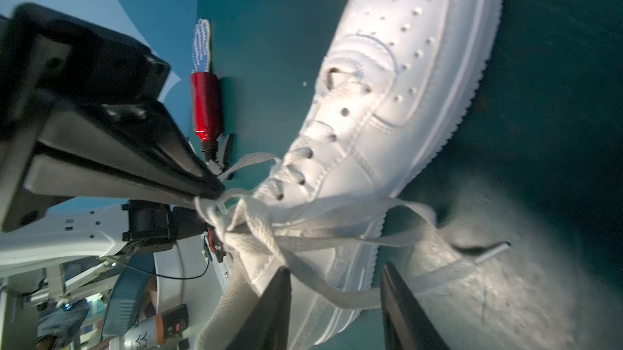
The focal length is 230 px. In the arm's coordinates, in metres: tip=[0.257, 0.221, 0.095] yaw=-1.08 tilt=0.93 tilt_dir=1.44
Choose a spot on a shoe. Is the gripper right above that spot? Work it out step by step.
Shoe: at (403, 63)
Where the gripper would land: (425, 226)
Error right in the image: about 0.021 m, ignoring height (the point only appears left of the landing spot because of the viewpoint)
Error up in the image: about 0.082 m
Image right, in the arm's axes = (cos(yaw), sin(yaw)) = (cos(-1.08), sin(-1.08)) = (0.471, -0.882)
Image up, in the arm's axes = (-sin(yaw), cos(yaw)) = (0.882, 0.471)
Move = error right * image right + error up * image up = 0.021 * (0.471, -0.882) + 0.082 * (0.882, 0.471) = (0.082, 0.020) m
New position = tip + move = (0.257, 0.221) + (0.082, 0.020) = (0.339, 0.241) m
Distance to move = sqrt(0.082^2 + 0.020^2) = 0.084 m
Lined up (within 0.02 m)? 0.084 >= 0.02, so no
